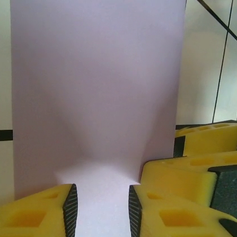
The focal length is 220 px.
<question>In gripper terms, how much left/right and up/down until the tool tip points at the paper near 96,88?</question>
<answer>Left by 0.003 meters / up by 0.035 meters</answer>
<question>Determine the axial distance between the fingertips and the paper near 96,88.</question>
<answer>About 0.032 meters</answer>
